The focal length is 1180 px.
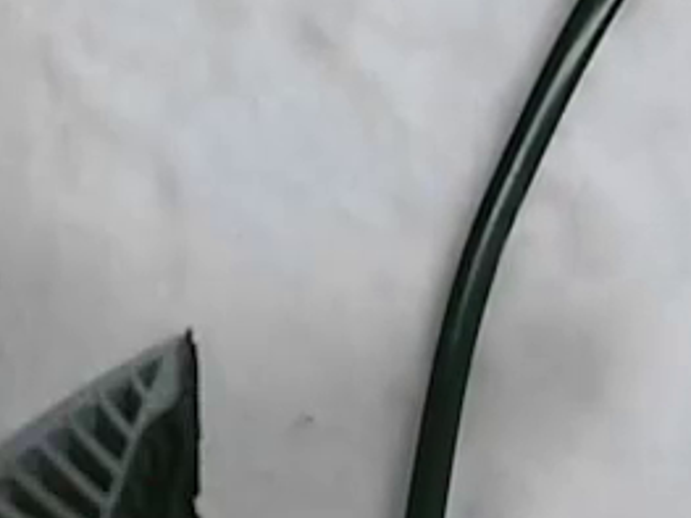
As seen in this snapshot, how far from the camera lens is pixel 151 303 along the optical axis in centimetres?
16.4

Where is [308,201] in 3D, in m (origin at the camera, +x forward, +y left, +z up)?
(0.161, 0.005, 0.008)

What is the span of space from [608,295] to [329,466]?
4.2 cm

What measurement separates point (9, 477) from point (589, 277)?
3.26 inches

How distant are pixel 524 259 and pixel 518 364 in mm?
13

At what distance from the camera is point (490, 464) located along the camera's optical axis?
0.504 feet

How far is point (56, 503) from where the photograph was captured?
9.4 centimetres

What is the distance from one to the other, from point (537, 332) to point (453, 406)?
0.047 ft

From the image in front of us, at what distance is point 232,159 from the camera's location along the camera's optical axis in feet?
0.536

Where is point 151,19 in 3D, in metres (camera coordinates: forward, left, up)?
(0.167, 0.028, 0.034)

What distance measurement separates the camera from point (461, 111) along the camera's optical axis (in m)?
0.158

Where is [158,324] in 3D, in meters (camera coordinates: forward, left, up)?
(0.164, 0.026, -0.009)

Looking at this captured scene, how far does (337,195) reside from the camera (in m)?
0.160

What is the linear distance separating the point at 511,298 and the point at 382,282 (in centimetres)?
1.7

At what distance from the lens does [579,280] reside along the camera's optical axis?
0.502 feet

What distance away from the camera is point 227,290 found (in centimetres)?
16.2

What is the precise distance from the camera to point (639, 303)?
151 mm

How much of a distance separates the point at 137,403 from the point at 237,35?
0.071 meters
